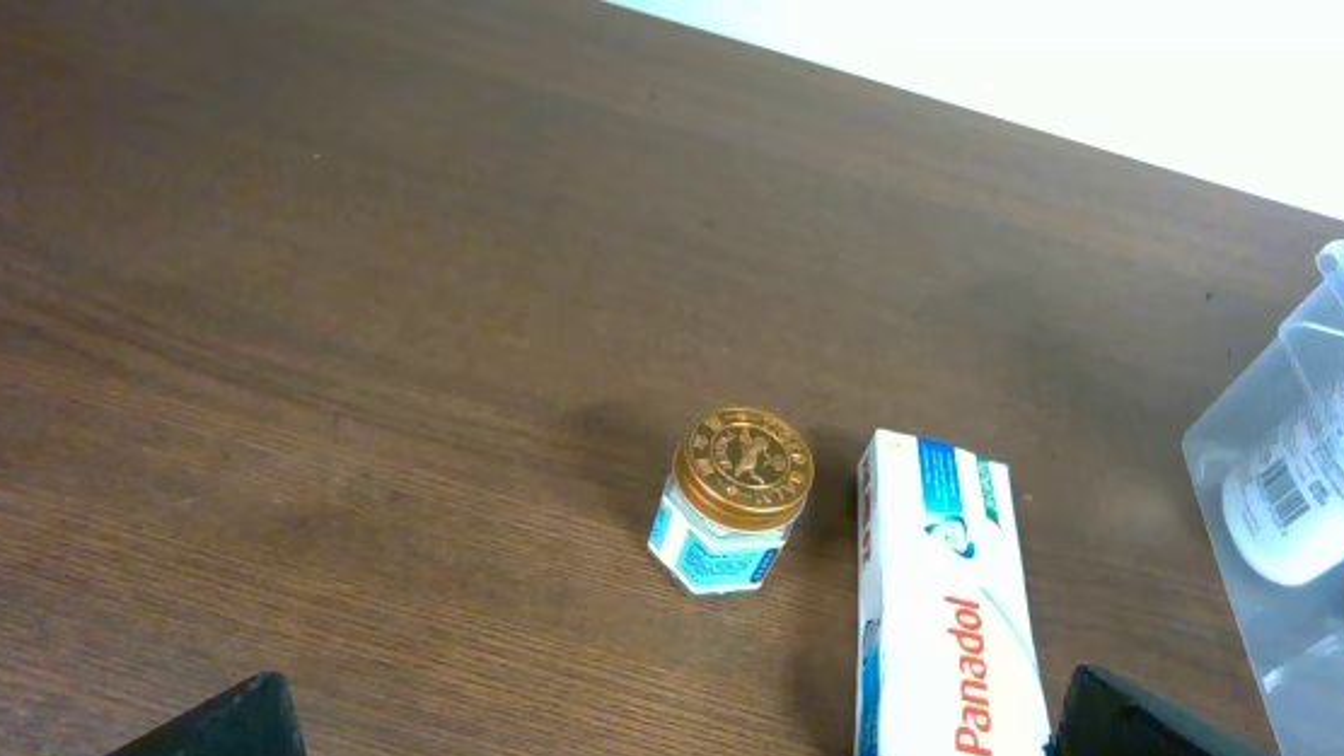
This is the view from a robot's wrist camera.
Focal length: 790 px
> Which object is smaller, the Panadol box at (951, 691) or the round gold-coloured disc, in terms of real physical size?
the round gold-coloured disc
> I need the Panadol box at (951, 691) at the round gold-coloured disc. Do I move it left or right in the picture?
left
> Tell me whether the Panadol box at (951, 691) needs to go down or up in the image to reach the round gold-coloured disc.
up
